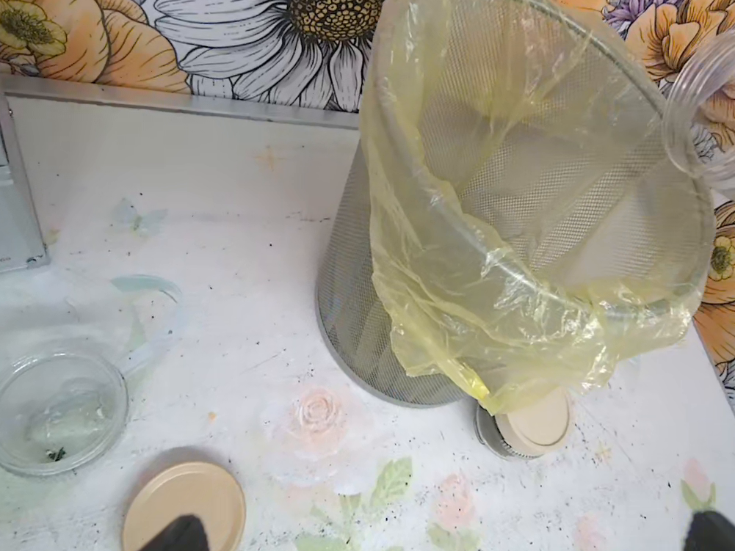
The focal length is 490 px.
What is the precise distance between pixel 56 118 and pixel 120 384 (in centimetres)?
26.1

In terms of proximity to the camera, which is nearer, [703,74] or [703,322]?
[703,74]

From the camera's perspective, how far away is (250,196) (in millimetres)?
547

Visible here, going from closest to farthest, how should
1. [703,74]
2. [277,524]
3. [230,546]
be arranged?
1. [703,74]
2. [230,546]
3. [277,524]

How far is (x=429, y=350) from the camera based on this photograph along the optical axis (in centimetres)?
30.3

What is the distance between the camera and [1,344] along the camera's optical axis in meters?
0.43

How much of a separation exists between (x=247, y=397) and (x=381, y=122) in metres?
0.28

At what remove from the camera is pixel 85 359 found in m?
0.43

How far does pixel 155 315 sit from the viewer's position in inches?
18.41

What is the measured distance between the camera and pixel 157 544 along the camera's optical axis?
92 mm

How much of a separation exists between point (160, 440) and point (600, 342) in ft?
1.13

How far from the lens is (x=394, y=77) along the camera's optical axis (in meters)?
0.28

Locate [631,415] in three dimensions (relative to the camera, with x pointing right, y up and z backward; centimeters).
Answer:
(32.4, -16.1, -56.0)

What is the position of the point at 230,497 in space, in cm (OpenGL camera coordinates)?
(-10.0, -15.9, -40.6)

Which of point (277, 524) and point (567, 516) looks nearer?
point (277, 524)

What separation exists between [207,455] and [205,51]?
1.247 ft

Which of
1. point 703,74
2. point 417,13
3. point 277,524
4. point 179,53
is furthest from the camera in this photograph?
point 179,53

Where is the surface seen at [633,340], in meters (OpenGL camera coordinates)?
(0.145, -0.033, -0.248)

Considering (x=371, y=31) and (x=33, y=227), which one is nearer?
(x=33, y=227)

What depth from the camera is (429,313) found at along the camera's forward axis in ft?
0.91

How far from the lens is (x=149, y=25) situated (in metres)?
0.52

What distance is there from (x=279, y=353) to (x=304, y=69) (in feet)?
1.02

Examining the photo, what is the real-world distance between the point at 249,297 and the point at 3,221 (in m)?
0.18
